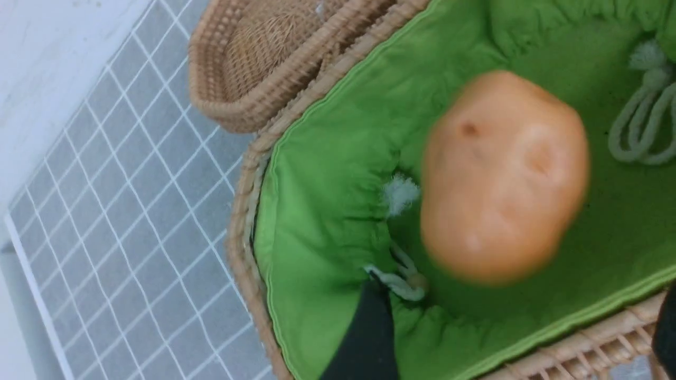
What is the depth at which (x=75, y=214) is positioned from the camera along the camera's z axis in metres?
0.53

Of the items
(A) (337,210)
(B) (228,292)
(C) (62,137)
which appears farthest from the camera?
(C) (62,137)

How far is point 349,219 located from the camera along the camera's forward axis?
0.28 metres

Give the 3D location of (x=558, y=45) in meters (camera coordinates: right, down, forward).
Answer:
(0.114, -0.079, 0.252)

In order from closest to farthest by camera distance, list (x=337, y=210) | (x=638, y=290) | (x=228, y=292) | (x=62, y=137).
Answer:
(x=638, y=290) → (x=337, y=210) → (x=228, y=292) → (x=62, y=137)

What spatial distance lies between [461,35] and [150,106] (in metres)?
0.35

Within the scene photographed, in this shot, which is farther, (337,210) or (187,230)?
(187,230)

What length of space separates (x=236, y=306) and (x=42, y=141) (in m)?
0.33

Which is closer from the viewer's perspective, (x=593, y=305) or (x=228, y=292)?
(x=593, y=305)

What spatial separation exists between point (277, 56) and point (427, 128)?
0.376 ft

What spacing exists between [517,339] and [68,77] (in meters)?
0.50

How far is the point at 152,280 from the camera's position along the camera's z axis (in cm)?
45.0

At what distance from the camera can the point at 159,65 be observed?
0.48m

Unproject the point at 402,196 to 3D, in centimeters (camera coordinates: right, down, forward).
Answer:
(3.7, 0.0, 28.7)

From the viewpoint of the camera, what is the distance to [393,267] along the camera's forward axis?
11.26 inches

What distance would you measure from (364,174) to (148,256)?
273mm

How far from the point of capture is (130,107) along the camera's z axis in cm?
49.5

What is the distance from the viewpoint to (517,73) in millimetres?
261

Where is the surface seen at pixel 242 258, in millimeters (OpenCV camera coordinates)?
(-49, 31, 236)

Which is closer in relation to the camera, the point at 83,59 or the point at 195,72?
the point at 195,72

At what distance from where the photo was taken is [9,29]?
1.365 ft

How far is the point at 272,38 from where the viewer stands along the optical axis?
0.34 m

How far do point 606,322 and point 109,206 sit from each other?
0.47m
